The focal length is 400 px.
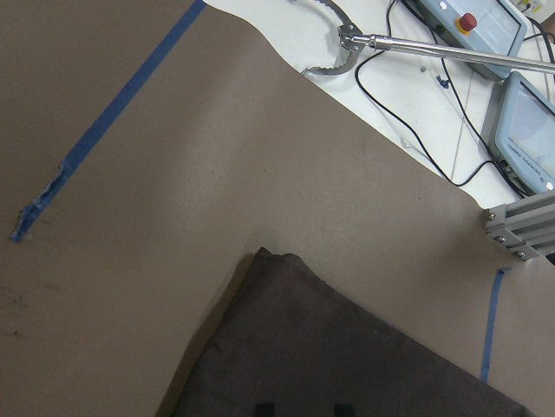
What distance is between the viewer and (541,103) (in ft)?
2.456

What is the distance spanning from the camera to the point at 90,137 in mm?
281

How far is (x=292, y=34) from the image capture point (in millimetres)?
549

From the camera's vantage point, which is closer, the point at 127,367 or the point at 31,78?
the point at 127,367

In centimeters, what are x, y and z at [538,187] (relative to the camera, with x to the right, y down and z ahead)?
(42.2, -3.8, 65.1)

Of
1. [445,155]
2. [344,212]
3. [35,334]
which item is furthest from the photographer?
[445,155]

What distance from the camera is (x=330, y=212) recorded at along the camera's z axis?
14.06 inches

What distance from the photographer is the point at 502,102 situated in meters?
0.699

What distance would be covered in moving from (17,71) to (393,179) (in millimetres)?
327

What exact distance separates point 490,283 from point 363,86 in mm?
319

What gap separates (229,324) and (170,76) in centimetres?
19.9

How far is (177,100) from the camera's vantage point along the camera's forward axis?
0.321m

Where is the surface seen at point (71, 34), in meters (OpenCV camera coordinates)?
(-0.153, -0.131, 0.298)

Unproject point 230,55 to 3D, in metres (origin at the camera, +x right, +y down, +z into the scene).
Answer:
(-0.042, -0.138, 0.358)

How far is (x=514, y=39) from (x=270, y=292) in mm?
759

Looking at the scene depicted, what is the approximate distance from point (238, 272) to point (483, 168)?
51.9 centimetres

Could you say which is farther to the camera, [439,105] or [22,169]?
[439,105]

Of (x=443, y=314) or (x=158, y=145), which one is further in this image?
(x=443, y=314)

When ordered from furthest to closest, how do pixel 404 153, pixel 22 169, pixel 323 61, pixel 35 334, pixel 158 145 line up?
1. pixel 323 61
2. pixel 404 153
3. pixel 158 145
4. pixel 22 169
5. pixel 35 334

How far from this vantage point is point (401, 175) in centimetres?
41.2

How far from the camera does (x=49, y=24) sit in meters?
0.292

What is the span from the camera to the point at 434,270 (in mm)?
393

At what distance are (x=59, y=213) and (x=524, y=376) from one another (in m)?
0.447
